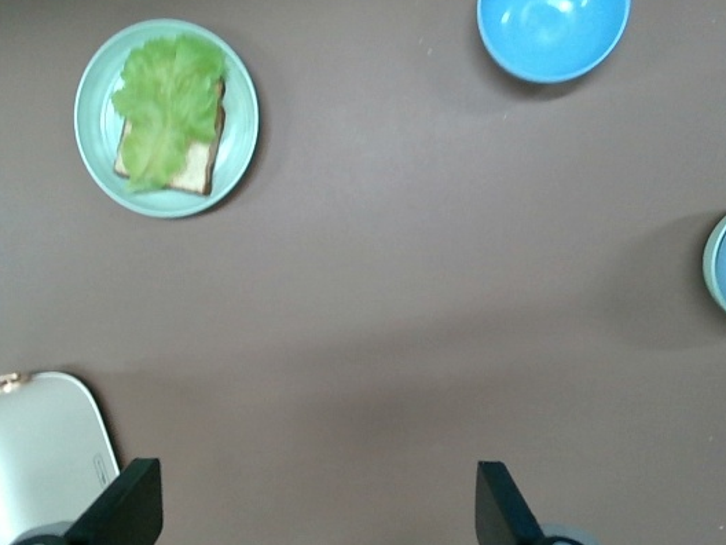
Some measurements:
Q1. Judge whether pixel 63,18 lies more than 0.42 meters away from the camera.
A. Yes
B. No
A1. A.

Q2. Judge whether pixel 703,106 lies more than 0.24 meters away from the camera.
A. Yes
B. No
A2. A.

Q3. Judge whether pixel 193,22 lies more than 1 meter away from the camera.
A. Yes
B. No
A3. B.

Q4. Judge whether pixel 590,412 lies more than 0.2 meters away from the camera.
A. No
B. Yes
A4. B.

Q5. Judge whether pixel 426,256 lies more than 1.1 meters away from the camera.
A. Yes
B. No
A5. B.

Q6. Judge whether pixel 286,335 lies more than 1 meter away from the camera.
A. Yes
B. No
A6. B.

